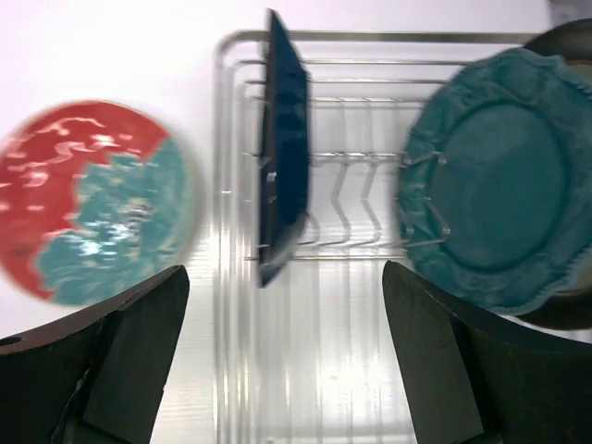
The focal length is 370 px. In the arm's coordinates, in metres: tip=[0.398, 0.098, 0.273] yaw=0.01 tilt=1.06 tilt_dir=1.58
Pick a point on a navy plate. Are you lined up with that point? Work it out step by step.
Navy plate: pixel (282, 157)
Going straight down, the gripper lands at: (295, 285)
Gap right in the image ≈ -0.004 m
Gap up in the image ≈ 0.077 m
Image right, in the arm's axes = (cos(yaw), sin(yaw)) = (cos(0.01), sin(0.01)) = (1.000, 0.010)
Image up, in the arm's axes = (-sin(yaw), cos(yaw)) = (-0.010, 1.000)
Move = gap right × image right + gap up × image up = -0.004 × (1.000, 0.010) + 0.077 × (-0.010, 1.000) = (-0.005, 0.077) m
Target = tip + move = (0.398, 0.098) + (-0.005, 0.077) = (0.393, 0.175) m
Distance to move = √((-0.005)² + 0.077²) = 0.077 m
Lined up (within 0.02 m)? 0.077 ≥ 0.02, so no
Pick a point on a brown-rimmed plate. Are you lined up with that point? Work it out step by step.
Brown-rimmed plate: pixel (566, 38)
Going straight down, the gripper lands at: (295, 285)
Gap right in the image ≈ 0.191 m
Gap up in the image ≈ 0.161 m
Image right, in the arm's axes = (cos(yaw), sin(yaw)) = (cos(0.01), sin(0.01)) = (1.000, 0.010)
Image up, in the arm's axes = (-sin(yaw), cos(yaw)) = (-0.010, 1.000)
Move = gap right × image right + gap up × image up = 0.191 × (1.000, 0.010) + 0.161 × (-0.010, 1.000) = (0.189, 0.163) m
Target = tip + move = (0.398, 0.098) + (0.189, 0.163) = (0.587, 0.261) m
Distance to move = √(0.189² + 0.163²) = 0.250 m
Lined up (within 0.02 m)? 0.250 ≥ 0.02, so no
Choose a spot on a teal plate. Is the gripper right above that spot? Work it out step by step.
Teal plate: pixel (495, 185)
Going straight down, the gripper lands at: (295, 285)
Gap right in the image ≈ 0.160 m
Gap up in the image ≈ 0.073 m
Image right, in the arm's axes = (cos(yaw), sin(yaw)) = (cos(0.01), sin(0.01)) = (1.000, 0.010)
Image up, in the arm's axes = (-sin(yaw), cos(yaw)) = (-0.010, 1.000)
Move = gap right × image right + gap up × image up = 0.160 × (1.000, 0.010) + 0.073 × (-0.010, 1.000) = (0.159, 0.075) m
Target = tip + move = (0.398, 0.098) + (0.159, 0.075) = (0.557, 0.173) m
Distance to move = √(0.159² + 0.075²) = 0.176 m
Lined up (within 0.02 m)? 0.176 ≥ 0.02, so no
